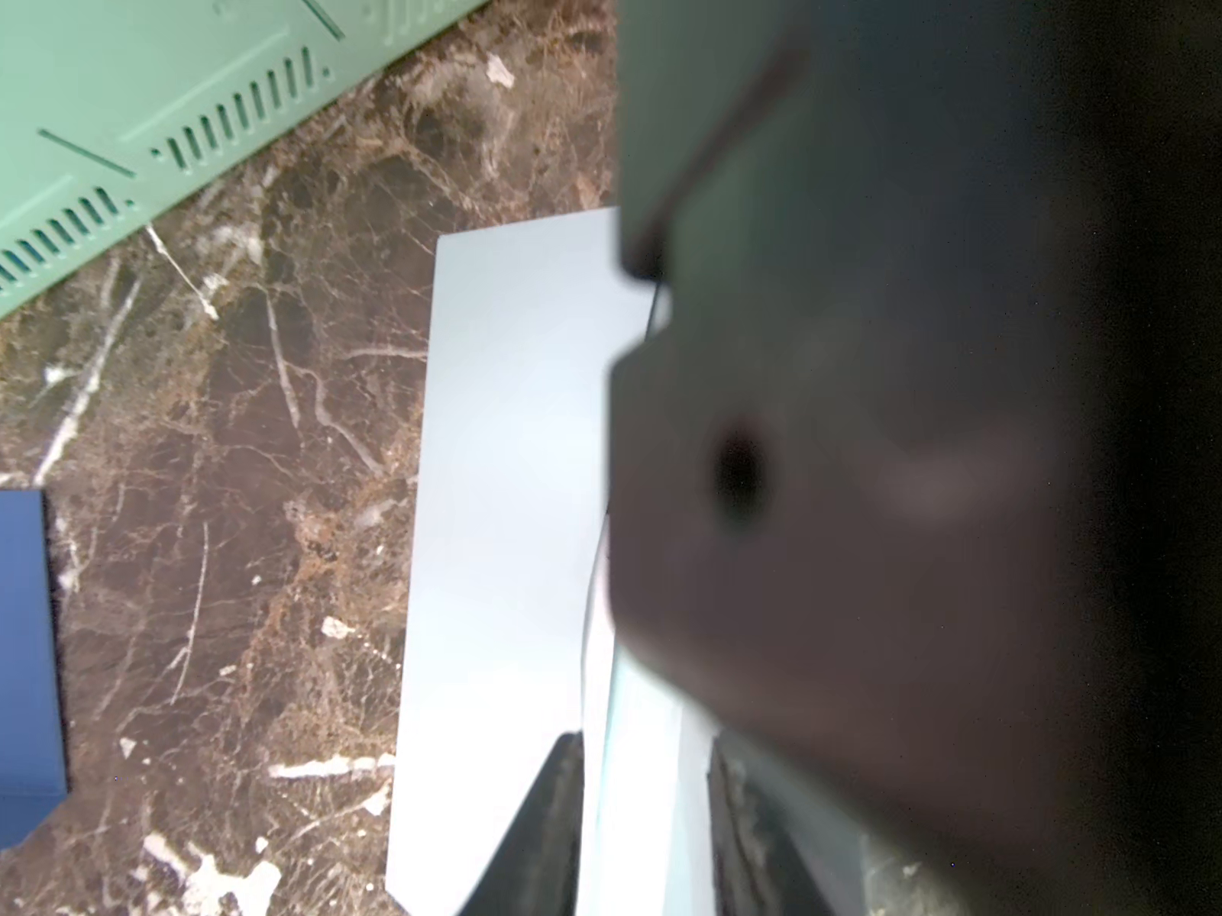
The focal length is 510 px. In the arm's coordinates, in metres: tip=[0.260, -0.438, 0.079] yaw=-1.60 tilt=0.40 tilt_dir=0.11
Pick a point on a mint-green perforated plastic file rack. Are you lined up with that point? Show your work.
Mint-green perforated plastic file rack: at (96, 103)
Going straight down, the gripper lands at: (660, 612)
Gap right in the image ≈ -0.142 m
Gap up in the image ≈ 0.133 m
Image right, in the arm's axes = (cos(yaw), sin(yaw)) = (cos(-1.60), sin(-1.60)) = (-0.029, -1.000)
Image up, in the arm's axes = (-sin(yaw), cos(yaw)) = (1.000, -0.029)
Move = gap right · image right + gap up · image up = -0.142 · (-0.029, -1.000) + 0.133 · (1.000, -0.029) = (0.137, 0.138) m
New position = tip + move = (0.260, -0.438) + (0.137, 0.138) = (0.397, -0.300) m
Length of the move = √(0.137² + 0.138²) = 0.194 m
Lined up (within 0.02 m)? 0.194 ≥ 0.02, so no
